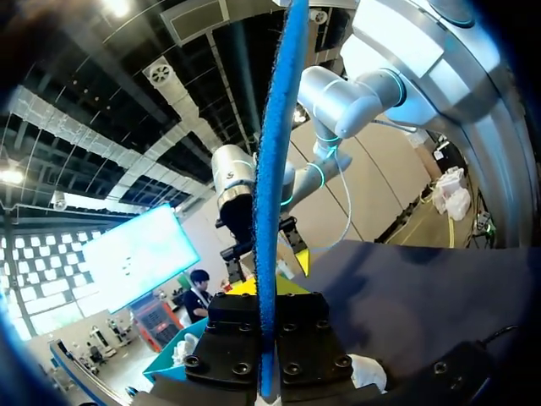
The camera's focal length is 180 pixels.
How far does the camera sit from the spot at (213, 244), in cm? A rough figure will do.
245
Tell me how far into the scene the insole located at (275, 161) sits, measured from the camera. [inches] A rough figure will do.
2
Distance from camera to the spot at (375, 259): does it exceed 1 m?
No
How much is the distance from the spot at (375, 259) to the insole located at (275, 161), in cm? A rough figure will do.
64
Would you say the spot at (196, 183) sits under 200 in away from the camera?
No
